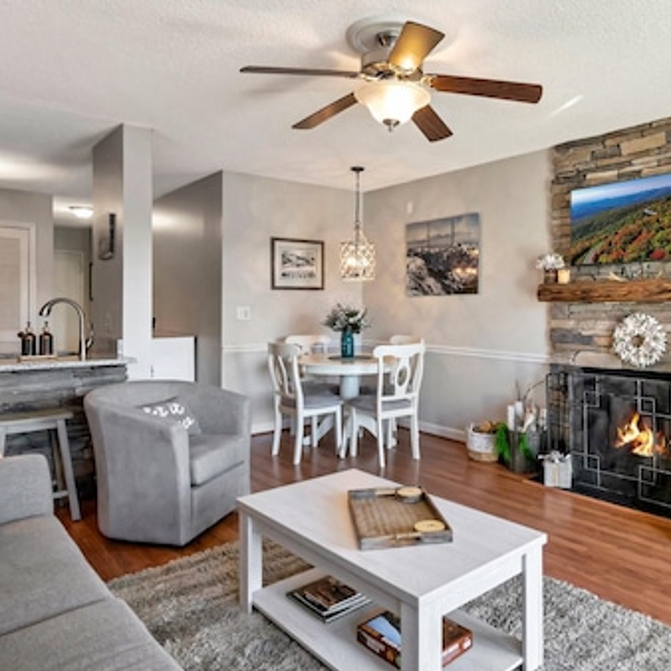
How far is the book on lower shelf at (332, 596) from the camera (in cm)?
211.3
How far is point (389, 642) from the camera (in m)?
1.874
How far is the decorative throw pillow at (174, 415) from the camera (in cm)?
334.8
